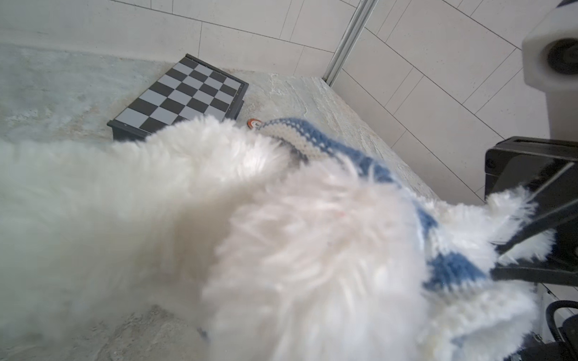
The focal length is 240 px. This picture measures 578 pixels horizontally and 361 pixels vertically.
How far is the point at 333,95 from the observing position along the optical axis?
30.65 inches

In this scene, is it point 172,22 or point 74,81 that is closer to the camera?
point 74,81

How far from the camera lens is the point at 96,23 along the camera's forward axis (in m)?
0.423

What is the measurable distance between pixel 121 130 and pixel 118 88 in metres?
0.145

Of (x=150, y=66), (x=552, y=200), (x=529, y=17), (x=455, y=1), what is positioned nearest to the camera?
(x=552, y=200)

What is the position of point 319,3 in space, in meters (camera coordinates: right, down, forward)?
(0.080, -0.431, 0.659)

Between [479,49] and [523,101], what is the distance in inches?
5.76

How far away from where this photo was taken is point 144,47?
1.595 feet

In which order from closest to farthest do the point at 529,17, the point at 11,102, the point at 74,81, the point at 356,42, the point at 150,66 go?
1. the point at 11,102
2. the point at 74,81
3. the point at 150,66
4. the point at 529,17
5. the point at 356,42

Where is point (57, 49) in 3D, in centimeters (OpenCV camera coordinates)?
(-38.3, -20.3, 40.7)

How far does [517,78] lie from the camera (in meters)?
0.545

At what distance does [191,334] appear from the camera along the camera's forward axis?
0.706ft

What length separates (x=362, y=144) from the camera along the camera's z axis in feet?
2.079

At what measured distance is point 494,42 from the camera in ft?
1.848

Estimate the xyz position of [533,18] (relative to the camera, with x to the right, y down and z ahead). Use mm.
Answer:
(501, -308, 519)

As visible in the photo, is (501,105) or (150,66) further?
(501,105)

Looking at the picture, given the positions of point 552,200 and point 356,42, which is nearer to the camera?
point 552,200

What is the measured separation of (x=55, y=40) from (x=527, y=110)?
91.9 cm

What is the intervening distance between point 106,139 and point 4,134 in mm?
92

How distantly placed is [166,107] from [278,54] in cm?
42.8

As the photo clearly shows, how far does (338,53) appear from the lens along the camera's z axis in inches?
32.10

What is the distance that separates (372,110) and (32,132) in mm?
780

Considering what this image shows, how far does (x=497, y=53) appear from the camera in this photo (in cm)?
56.3
